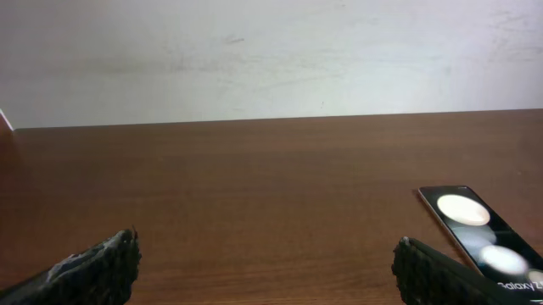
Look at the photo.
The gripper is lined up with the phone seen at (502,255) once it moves 24.2 cm to the right and 15.0 cm down.
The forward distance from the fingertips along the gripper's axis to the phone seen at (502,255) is 13.9 cm.
